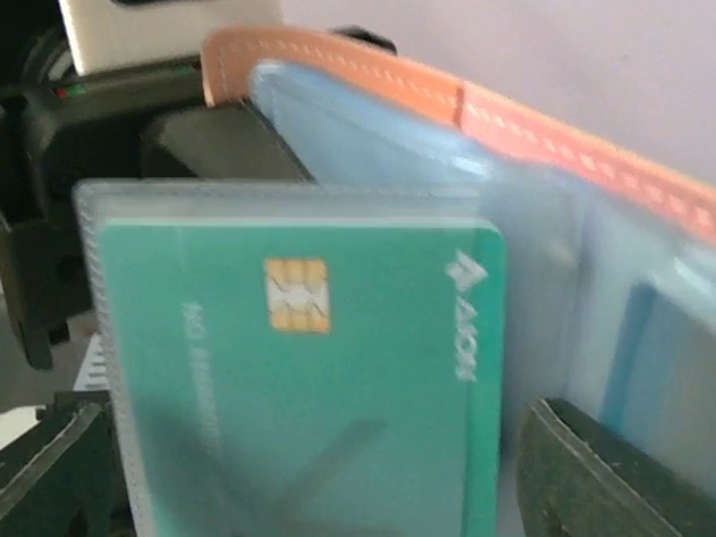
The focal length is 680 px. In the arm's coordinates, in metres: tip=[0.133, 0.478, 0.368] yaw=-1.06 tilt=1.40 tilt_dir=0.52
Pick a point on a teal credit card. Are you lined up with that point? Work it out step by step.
Teal credit card: pixel (303, 317)
Where the gripper would land if lowered vertically: (324, 464)
Gap right in the picture ~ -0.002 m
Gap up in the picture ~ 0.003 m
Picture right, in the arm's axes = (cos(yaw), sin(yaw)) = (cos(-1.06), sin(-1.06)) = (0.489, -0.872)
Picture up, in the arm's axes = (-sin(yaw), cos(yaw)) = (0.872, 0.489)
Move = gap right * picture right + gap up * picture up = -0.002 * (0.489, -0.872) + 0.003 * (0.872, 0.489) = (0.002, 0.003) m
Target = tip + move = (0.133, 0.478) + (0.002, 0.003) = (0.135, 0.481) m
Distance to move = sqrt(0.002**2 + 0.003**2) = 0.004 m
Lined up (within 0.02 m)? 0.004 < 0.02, so yes
